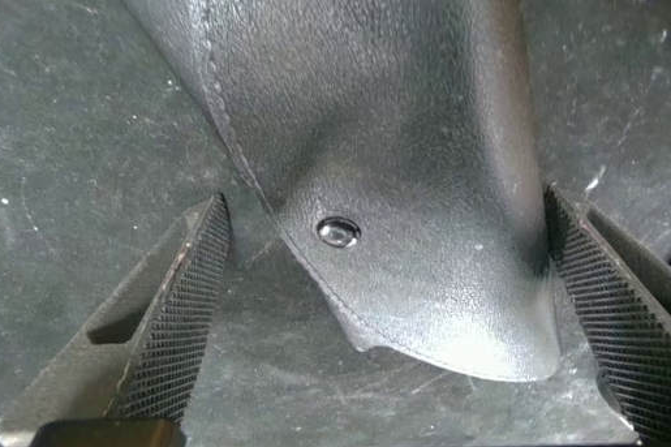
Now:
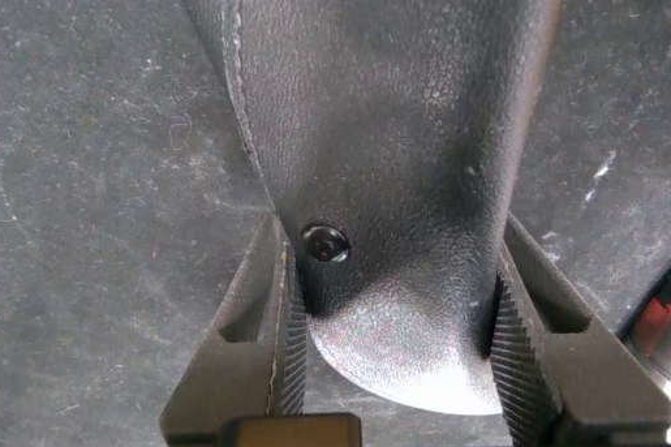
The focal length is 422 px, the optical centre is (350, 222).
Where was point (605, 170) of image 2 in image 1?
[595, 183]
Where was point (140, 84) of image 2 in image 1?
[160, 103]
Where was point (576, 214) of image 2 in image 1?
hidden
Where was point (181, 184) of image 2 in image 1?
[195, 196]
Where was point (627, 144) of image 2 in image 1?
[615, 158]
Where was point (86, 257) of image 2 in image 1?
[102, 266]
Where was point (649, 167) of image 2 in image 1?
[636, 179]
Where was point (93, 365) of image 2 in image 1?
hidden
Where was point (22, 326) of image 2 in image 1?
[38, 332]
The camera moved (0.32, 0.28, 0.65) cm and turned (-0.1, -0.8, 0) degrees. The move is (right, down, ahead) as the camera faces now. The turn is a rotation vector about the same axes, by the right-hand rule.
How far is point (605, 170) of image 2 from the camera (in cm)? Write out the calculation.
Same point in image 1: (595, 183)
Lens distortion: small
With the camera's turn undone = (595, 183) rotated by (0.1, 0.8, 0) degrees = (603, 182)
Shift in y = 182 − 170 = 12 px
Pixels from centre = 182 − 222 = -40 px
Depth = (focal length × move down − pixels from centre × move ahead) ÷ shift = (422 × 0.28 − (-40) × 0.65) ÷ 12 = (118.16 − (-26)) ÷ 12 = 144.16 ÷ 12 = 12.0 cm
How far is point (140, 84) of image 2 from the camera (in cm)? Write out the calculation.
Same point in image 1: (160, 103)
Lens distortion: small
With the camera's turn undone = (160, 103) rotated by (0.1, 0.8, 0) degrees = (167, 103)
Shift in x = 167 − 140 = 27 px
Pixels from centre = 167 − 350 = -183 px
Depth = (focal length × move right − pixels from centre × move ahead) ÷ shift = (422 × 0.32 − (-183) × 0.65) ÷ 27 = (135.04 − (-118.95)) ÷ 27 = 253.99 ÷ 27 = 9.4 cm
